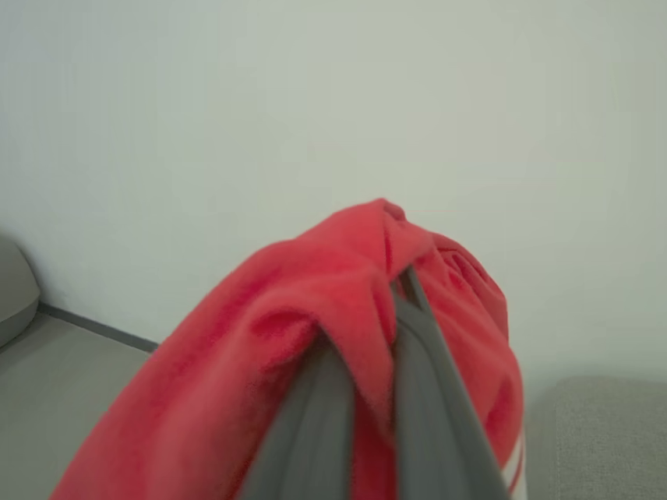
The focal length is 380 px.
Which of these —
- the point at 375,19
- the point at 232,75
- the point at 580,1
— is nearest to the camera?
the point at 580,1

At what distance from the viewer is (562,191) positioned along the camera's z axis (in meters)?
0.437

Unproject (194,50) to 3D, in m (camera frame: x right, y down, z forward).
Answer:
(-0.196, -0.283, 0.541)

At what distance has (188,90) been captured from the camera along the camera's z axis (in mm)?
570

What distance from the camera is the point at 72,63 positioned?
623 millimetres

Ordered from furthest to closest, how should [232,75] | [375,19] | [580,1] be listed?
[232,75], [375,19], [580,1]

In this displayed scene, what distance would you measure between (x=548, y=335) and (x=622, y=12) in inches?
15.52

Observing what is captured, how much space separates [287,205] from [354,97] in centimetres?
18.9

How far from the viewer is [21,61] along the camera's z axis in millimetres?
657

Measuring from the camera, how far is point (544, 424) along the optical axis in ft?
1.430

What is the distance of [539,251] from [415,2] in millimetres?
335

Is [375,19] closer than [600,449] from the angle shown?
No

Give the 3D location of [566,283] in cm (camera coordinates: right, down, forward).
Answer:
(30.3, 4.4, 48.2)

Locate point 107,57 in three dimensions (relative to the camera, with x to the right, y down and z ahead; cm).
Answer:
(-34.9, -29.9, 59.4)

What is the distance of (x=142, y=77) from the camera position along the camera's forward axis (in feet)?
1.930

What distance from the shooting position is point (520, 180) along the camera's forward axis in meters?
0.453

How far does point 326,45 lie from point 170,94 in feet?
0.855

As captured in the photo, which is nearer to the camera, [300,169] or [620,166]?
[620,166]

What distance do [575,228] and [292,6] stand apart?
44.7 centimetres

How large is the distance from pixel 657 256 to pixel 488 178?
0.212 meters

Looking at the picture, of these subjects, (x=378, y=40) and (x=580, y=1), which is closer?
(x=580, y=1)

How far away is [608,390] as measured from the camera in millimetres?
438

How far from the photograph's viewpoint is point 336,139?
0.519m
